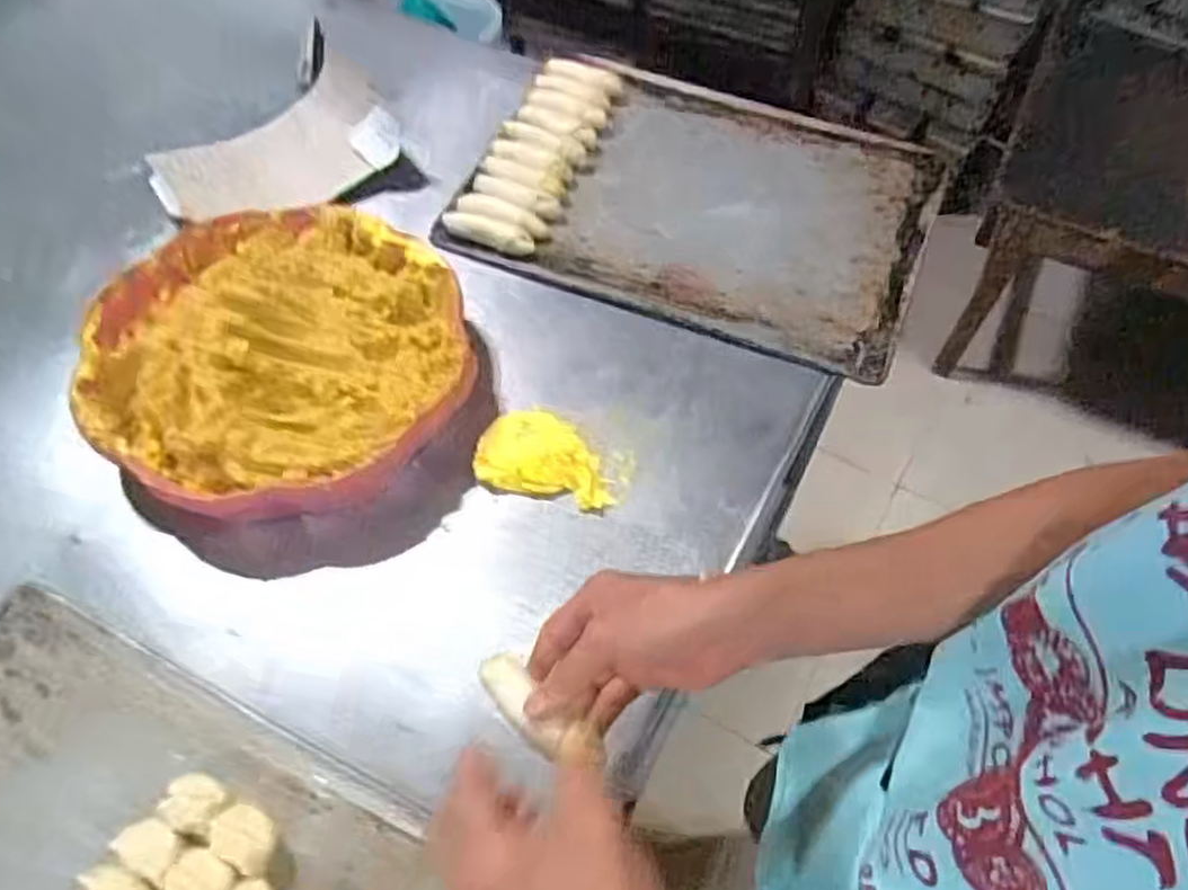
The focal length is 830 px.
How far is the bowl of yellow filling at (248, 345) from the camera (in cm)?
67.3
